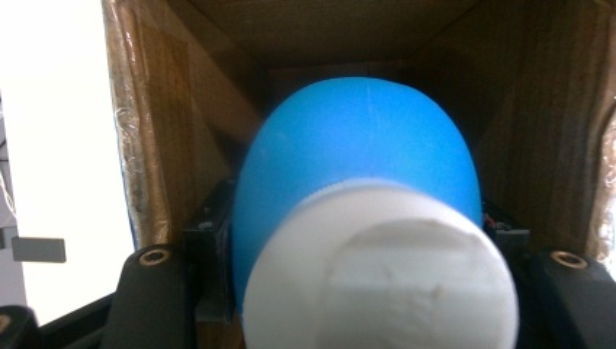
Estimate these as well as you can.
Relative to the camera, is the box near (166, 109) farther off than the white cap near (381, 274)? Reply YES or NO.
YES
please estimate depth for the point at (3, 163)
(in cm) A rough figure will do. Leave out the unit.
27
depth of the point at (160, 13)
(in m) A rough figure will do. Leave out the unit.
0.07
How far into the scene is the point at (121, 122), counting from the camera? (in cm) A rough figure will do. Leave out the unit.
7
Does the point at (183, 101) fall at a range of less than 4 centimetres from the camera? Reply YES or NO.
NO
